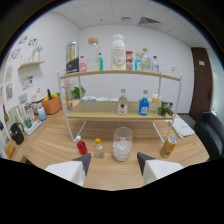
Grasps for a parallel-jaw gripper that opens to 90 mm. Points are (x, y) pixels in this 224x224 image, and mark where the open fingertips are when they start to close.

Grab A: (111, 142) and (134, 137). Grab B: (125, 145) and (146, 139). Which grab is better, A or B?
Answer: A

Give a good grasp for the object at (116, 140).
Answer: [[110, 138], [135, 139]]

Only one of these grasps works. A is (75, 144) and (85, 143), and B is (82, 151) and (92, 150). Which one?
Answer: A

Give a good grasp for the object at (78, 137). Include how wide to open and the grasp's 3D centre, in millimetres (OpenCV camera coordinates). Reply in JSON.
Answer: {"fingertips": [[73, 142], [86, 142]], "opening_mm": 56, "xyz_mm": [-129, 122, 324]}

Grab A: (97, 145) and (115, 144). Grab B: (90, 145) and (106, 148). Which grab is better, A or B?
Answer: B

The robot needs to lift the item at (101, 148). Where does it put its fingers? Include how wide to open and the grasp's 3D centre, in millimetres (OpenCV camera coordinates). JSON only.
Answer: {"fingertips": [[91, 147], [106, 145]], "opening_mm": 56, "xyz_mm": [-49, 126, 309]}

